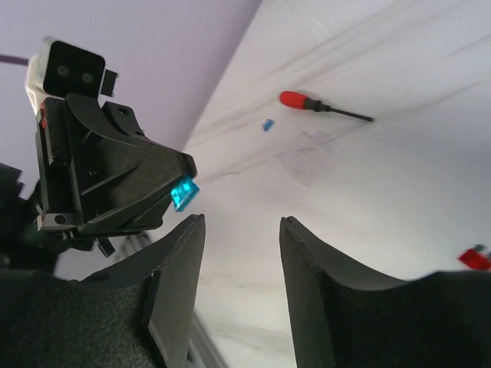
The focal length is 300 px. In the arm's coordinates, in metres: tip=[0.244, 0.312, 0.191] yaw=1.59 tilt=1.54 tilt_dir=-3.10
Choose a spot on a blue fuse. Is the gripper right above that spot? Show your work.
Blue fuse: at (185, 191)
Spot straight below the gripper: (395, 299)
Offset right in the picture ≈ -0.018 m
Offset up in the picture ≈ 0.017 m
Picture right, in the arm's axes = (cos(yaw), sin(yaw)) = (cos(1.59), sin(1.59)) = (-0.019, 1.000)
Picture up, in the arm's axes = (-sin(yaw), cos(yaw)) = (-1.000, -0.019)
Move = offset right × picture right + offset up × picture up = -0.018 × (-0.019, 1.000) + 0.017 × (-1.000, -0.019) = (-0.017, -0.018) m
Goal = tip + move = (0.244, 0.312) + (-0.017, -0.018) = (0.227, 0.294) m
Distance to move = √((-0.017)² + (-0.018)²) = 0.025 m
Lined up (within 0.02 m)? 0.025 ≥ 0.02, so no
